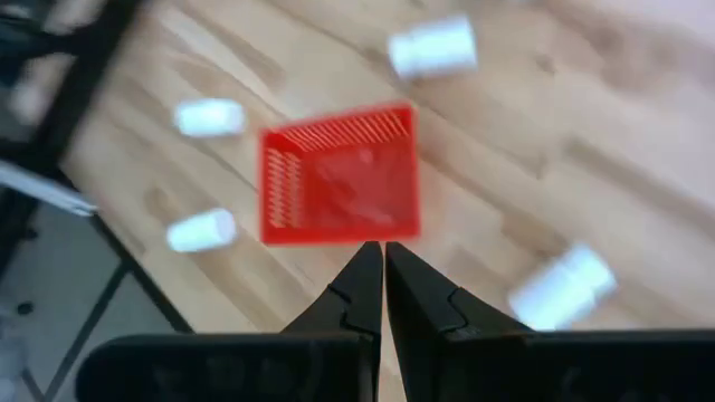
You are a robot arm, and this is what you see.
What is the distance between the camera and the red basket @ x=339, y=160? about 0.378 m
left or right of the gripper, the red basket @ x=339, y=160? left
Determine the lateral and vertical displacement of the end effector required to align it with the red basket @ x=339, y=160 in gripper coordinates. 0.028 m to the left and 0.040 m down
